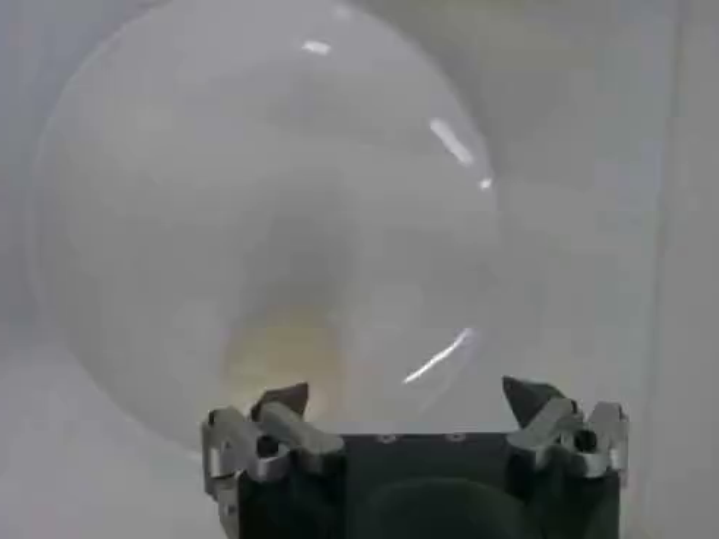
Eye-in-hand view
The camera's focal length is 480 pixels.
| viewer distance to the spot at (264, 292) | 327 mm |
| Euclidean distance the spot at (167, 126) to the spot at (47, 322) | 136 mm |
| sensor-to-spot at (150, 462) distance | 306 mm |
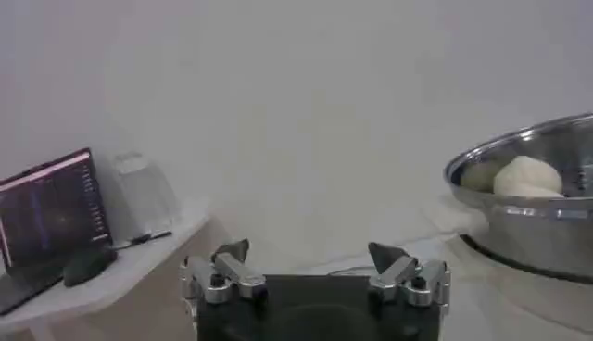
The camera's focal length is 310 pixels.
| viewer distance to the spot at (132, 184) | 726 mm |
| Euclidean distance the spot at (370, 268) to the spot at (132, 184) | 580 mm |
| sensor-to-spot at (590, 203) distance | 221 mm |
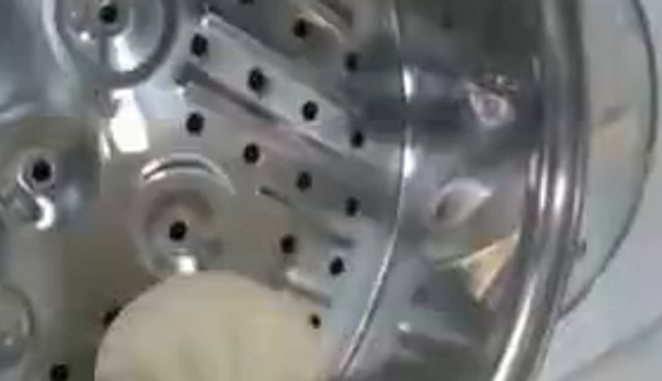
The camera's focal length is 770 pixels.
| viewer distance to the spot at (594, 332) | 648 mm |
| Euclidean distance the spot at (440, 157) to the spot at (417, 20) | 48 mm |
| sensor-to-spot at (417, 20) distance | 280 mm |
